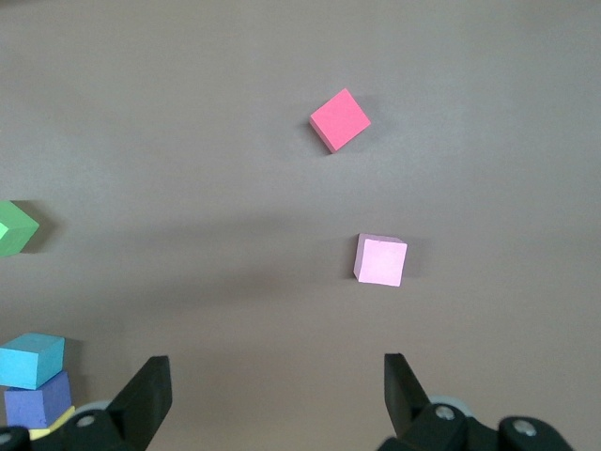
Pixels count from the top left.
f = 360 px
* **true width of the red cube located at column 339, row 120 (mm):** 67
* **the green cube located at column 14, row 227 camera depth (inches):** 20.7
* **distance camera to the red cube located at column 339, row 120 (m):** 0.487
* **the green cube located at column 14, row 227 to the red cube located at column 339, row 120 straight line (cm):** 49.3
